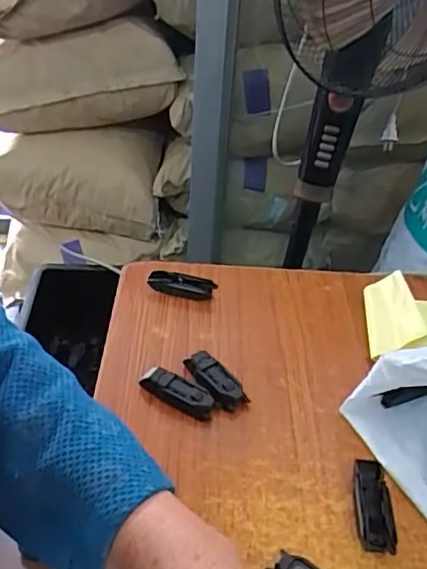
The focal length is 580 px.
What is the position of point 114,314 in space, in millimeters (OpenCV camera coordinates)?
(-96, 29, 564)

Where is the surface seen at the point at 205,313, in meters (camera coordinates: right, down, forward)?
(-0.008, 0.028, 0.557)

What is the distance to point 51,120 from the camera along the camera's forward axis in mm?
1234

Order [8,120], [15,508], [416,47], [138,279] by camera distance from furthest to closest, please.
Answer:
[8,120]
[416,47]
[138,279]
[15,508]

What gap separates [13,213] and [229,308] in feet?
2.871

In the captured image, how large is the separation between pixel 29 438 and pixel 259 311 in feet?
1.013

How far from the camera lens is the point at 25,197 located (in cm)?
125.0

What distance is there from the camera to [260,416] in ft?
1.491

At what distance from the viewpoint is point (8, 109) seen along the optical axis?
3.974 ft

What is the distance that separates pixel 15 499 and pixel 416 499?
262 mm

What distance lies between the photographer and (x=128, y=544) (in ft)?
0.792

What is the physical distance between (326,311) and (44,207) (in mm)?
900

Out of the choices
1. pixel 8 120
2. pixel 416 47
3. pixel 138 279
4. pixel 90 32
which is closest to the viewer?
pixel 138 279

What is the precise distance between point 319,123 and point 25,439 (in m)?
0.749

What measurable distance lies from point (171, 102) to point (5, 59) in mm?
338

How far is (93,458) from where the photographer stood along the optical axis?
271mm

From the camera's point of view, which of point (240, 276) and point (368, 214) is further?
point (368, 214)

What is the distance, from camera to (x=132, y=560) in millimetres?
239

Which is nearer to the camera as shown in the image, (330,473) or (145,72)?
(330,473)

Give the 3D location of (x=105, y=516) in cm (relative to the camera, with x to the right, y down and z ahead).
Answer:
(-4.8, 10.2, 25.0)

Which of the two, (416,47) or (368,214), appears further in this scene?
(368,214)

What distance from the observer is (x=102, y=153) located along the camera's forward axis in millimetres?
1292

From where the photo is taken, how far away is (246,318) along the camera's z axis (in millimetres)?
548
